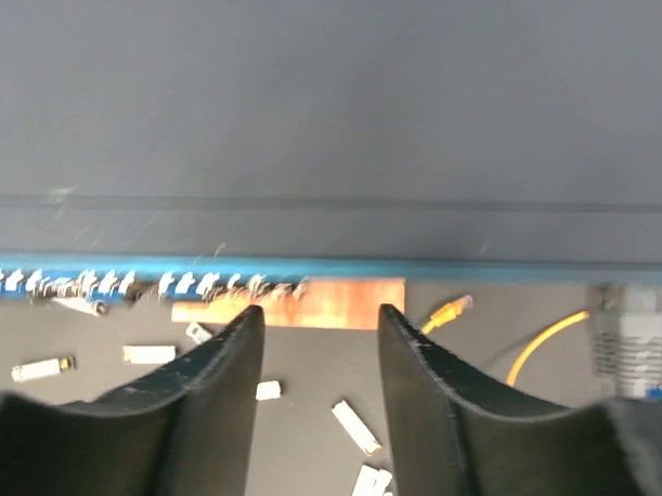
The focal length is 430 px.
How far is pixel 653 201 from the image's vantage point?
118 millimetres

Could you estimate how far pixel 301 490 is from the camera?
38.7 centimetres

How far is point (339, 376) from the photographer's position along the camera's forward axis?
400 mm

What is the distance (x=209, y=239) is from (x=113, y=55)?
61 millimetres

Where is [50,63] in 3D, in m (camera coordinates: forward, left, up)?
(0.123, 0.082, 0.054)

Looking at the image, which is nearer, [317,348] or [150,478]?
[150,478]

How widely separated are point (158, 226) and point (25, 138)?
47 millimetres

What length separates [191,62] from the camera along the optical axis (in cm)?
12.2

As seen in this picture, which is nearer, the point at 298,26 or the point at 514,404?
the point at 514,404

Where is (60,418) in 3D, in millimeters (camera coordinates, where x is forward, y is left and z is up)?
(40, 26, -16)

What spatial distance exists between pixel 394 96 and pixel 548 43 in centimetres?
4.7

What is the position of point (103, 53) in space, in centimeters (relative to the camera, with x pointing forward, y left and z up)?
(12.3, 6.6, 5.6)

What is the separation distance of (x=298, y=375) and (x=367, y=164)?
1.051 feet

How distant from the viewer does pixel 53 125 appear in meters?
0.122

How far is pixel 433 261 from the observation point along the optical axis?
0.118 m

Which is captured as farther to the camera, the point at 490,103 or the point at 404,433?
the point at 490,103

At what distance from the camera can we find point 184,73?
122 millimetres

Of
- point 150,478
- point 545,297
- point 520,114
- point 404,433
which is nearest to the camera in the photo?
point 150,478

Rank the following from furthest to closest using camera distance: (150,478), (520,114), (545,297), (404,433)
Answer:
(545,297) → (520,114) → (404,433) → (150,478)

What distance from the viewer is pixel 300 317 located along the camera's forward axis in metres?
0.401

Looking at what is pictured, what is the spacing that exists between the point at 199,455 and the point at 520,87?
122 millimetres

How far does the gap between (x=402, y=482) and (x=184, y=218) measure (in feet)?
0.294

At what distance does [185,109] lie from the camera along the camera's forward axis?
0.399 ft
